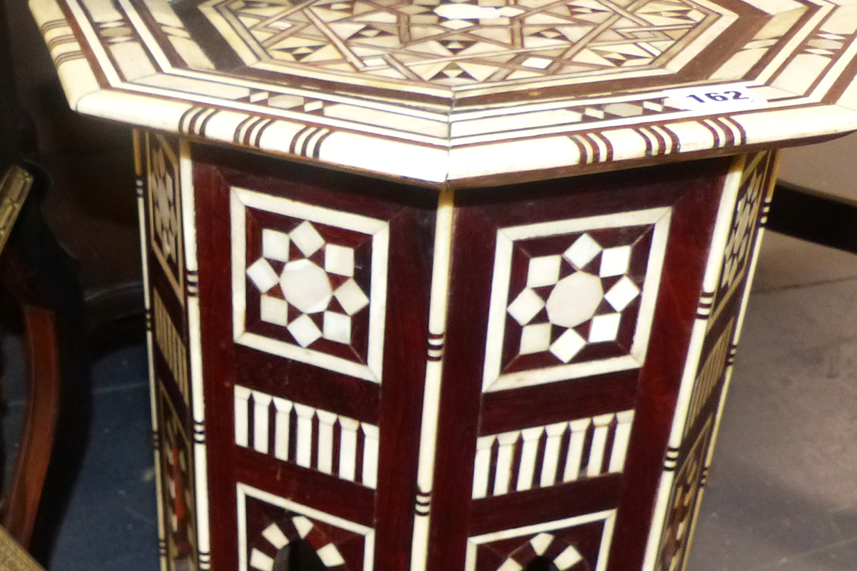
Camera-to-octagonal inlaid table located at column 443, row 355 range? 73.9 cm
What depth does the camera see the white price tag located at column 717, row 98 at? 70.6 cm
What's the biggest dimension of the white price tag located at column 717, row 98? 3.8 cm
